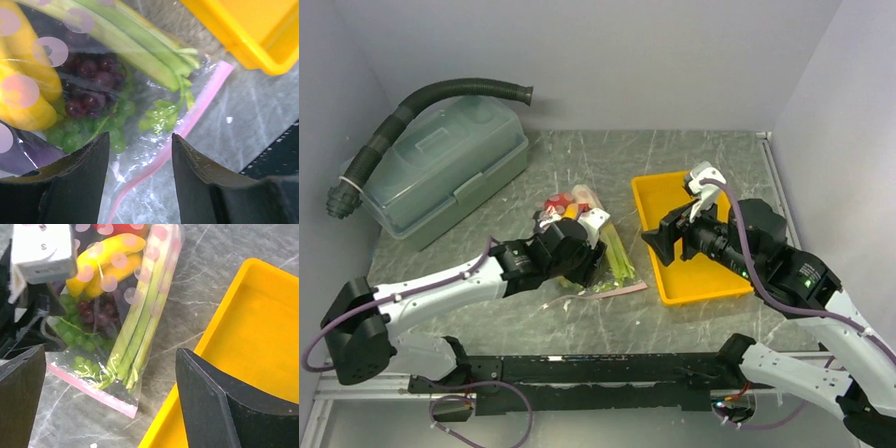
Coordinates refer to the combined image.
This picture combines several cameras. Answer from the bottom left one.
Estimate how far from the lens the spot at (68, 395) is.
462 mm or so.
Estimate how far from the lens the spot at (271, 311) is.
520 mm or so.
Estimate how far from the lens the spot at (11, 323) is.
265 mm or so.
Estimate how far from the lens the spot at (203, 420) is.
104 mm or so.
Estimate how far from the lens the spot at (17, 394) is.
107 mm or so.
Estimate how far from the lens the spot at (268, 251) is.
564 mm or so.
